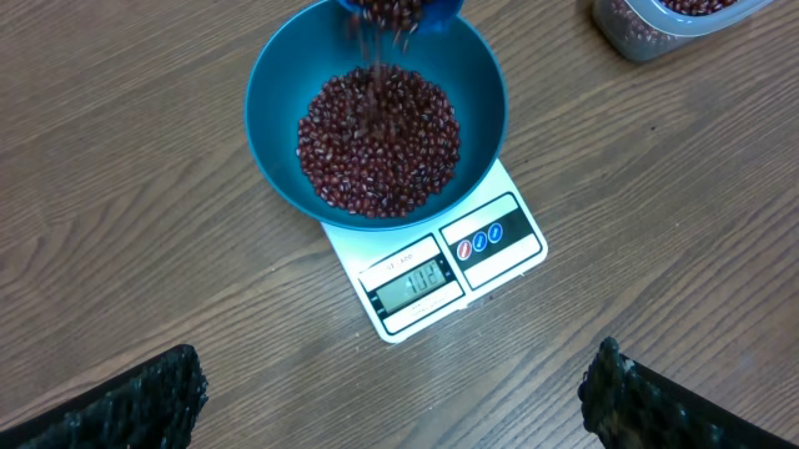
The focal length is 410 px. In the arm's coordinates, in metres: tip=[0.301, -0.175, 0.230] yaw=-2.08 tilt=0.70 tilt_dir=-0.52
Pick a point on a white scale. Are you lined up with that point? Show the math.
White scale: pixel (426, 267)
Spot straight below the gripper: (396, 338)
Offset right in the image ≈ 0.023 m
Offset up in the image ≈ 0.054 m
Image right, in the arm's axes = (cos(yaw), sin(yaw)) = (cos(-2.08), sin(-2.08)) = (-0.487, -0.873)
Image up, in the arm's axes = (-sin(yaw), cos(yaw)) = (0.873, -0.487)
Move = offset right · image right + offset up · image up = 0.023 · (-0.487, -0.873) + 0.054 · (0.873, -0.487) = (0.036, -0.046) m
New position = tip + move = (0.301, -0.175) + (0.036, -0.046) = (0.337, -0.221) m
Length of the move = √(0.036² + (-0.046)²) = 0.058 m
Lined up (within 0.02 m)? 0.058 ≥ 0.02, so no
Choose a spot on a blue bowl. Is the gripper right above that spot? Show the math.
Blue bowl: pixel (308, 54)
Spot straight below the gripper: (396, 338)
Offset right in the image ≈ -0.067 m
Offset up in the image ≈ 0.203 m
Image right, in the arm's axes = (cos(yaw), sin(yaw)) = (cos(-2.08), sin(-2.08)) = (-0.487, -0.873)
Image up, in the arm's axes = (-sin(yaw), cos(yaw)) = (0.873, -0.487)
Move = offset right · image right + offset up · image up = -0.067 · (-0.487, -0.873) + 0.203 · (0.873, -0.487) = (0.210, -0.040) m
New position = tip + move = (0.301, -0.175) + (0.210, -0.040) = (0.511, -0.215) m
Length of the move = √(0.210² + (-0.040)²) = 0.214 m
Lined up (within 0.02 m)? 0.214 ≥ 0.02, so no
